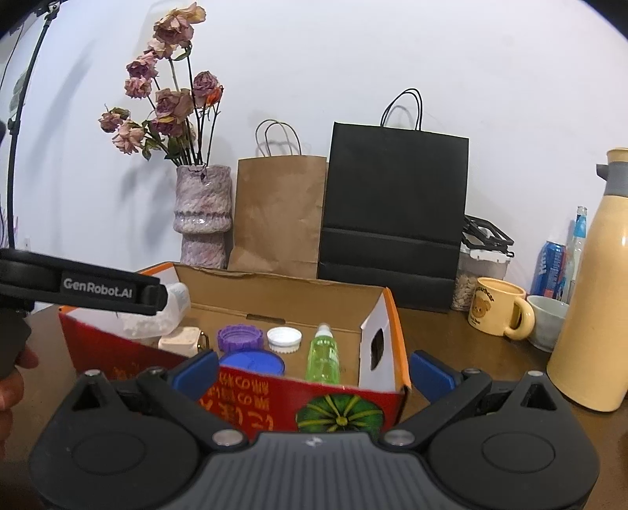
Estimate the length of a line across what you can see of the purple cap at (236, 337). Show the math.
True size ≈ 5.3 cm
Edge pixels: (217, 340), (263, 335)
Apparent size = √((263 − 217)² + (340 − 335)²) = 46 px
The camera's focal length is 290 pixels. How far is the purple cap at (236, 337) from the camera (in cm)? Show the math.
Depth = focal length × true size / apparent size = 290 × 5.3 / 46 = 33.4 cm
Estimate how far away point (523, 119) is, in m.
0.467
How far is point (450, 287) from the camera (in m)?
0.499
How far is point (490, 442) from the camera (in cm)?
4.8
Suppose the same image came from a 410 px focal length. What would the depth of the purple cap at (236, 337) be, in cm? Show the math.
Depth = focal length × true size / apparent size = 410 × 5.3 / 46 = 47.2 cm
